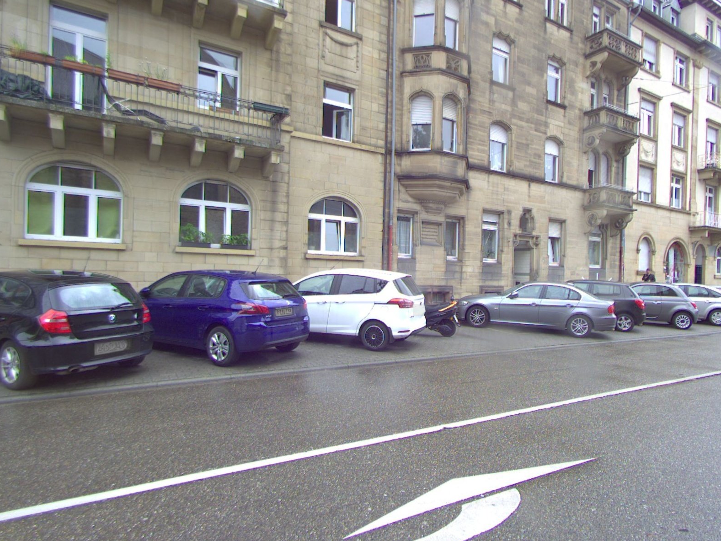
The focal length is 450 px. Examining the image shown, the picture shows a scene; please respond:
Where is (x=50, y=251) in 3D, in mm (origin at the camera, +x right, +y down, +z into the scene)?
(-7360, -431, 11101)

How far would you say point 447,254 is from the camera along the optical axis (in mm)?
18026

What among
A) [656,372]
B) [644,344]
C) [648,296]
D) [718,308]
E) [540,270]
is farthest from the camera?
[540,270]

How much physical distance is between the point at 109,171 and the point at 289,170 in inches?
194

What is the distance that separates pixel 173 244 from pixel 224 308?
19.4 feet

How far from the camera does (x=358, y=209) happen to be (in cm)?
1573

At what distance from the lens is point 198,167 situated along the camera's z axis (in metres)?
12.7

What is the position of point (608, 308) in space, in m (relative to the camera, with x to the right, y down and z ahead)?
(6.71, 0.99, 11.85)

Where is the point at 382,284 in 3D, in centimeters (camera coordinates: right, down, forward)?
(45, 26, 907)

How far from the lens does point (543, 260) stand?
20.5m

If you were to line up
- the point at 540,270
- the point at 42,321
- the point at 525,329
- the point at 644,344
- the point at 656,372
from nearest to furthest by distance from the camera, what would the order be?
the point at 42,321
the point at 656,372
the point at 644,344
the point at 525,329
the point at 540,270

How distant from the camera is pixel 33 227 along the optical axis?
1133cm

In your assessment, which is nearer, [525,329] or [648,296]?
[525,329]

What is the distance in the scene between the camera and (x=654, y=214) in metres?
25.3

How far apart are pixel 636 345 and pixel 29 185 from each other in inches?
588

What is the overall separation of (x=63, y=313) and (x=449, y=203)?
14.3 m

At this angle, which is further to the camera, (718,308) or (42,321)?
(718,308)

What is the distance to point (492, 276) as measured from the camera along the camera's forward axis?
62.0ft

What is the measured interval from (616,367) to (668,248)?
24.2 m

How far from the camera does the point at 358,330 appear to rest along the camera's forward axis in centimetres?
928

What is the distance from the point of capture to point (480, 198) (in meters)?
18.5

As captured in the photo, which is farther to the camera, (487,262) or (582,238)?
(582,238)

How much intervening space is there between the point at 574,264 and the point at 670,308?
21.6 feet
